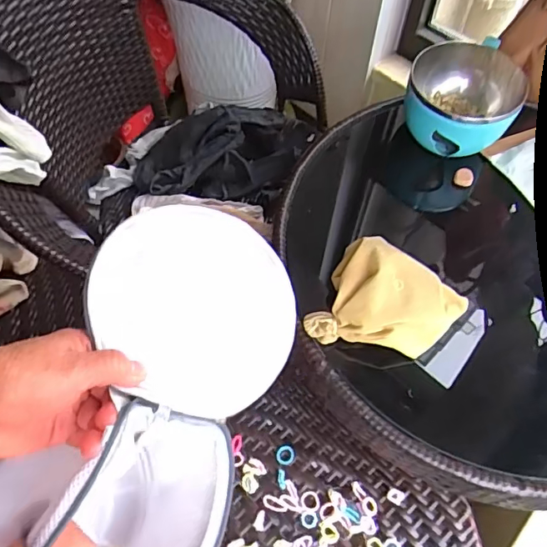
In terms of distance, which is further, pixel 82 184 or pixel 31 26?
pixel 82 184

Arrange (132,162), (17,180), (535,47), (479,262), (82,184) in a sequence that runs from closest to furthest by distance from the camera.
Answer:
1. (17,180)
2. (535,47)
3. (82,184)
4. (132,162)
5. (479,262)

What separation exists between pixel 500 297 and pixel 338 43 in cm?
77.9

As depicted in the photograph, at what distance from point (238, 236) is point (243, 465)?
356mm

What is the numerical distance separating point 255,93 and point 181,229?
0.890 m

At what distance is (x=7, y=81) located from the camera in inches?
23.43

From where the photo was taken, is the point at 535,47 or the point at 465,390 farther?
the point at 465,390

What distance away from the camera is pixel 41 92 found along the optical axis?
0.724 metres

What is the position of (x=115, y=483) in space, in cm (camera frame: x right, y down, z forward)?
(-14.8, 19.7, 47.2)

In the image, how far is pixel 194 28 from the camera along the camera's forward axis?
41.62 inches

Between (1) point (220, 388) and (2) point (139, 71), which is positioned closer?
(1) point (220, 388)

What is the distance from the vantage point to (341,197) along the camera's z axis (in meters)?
1.585

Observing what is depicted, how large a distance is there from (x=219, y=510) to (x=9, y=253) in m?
0.401

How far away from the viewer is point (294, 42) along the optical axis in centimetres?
90.0

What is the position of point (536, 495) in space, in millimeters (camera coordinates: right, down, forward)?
(258, 218, 493)

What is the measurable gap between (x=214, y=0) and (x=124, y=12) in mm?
158

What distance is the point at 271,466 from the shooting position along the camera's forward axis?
25.74 inches

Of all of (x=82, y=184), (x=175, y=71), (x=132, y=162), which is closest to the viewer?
(x=82, y=184)

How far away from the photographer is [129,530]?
0.465 meters

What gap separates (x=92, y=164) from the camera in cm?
84.5

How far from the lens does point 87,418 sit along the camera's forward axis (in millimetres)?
349

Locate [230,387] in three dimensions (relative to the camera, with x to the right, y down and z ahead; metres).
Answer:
(-0.033, 0.087, 0.385)

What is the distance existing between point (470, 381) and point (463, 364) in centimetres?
9.0
